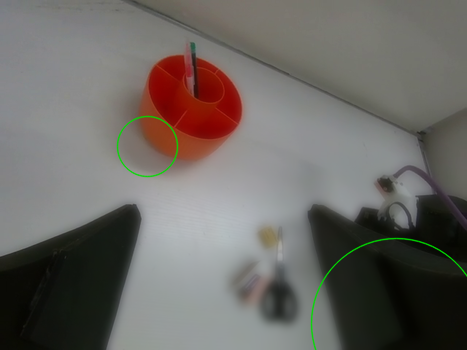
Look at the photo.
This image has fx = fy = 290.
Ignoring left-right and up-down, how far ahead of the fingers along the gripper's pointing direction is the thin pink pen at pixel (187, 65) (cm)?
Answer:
27.4 centimetres
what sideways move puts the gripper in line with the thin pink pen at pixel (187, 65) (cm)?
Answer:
left by 5.7 centimetres
